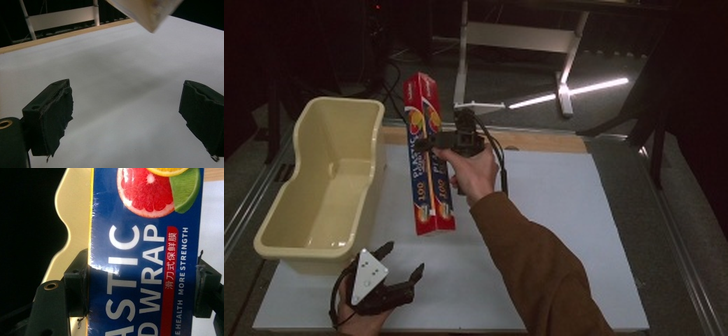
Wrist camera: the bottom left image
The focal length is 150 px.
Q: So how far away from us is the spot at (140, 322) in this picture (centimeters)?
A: Around 7.6 centimeters.
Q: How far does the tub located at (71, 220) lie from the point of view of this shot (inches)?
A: Around 14.4 inches.
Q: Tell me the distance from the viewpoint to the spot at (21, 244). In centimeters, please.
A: Around 81.4 centimeters.
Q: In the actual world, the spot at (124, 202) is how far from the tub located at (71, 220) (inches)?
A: Around 12.3 inches.
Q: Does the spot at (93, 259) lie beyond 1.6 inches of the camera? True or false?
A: True.
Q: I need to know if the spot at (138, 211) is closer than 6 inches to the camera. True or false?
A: True.
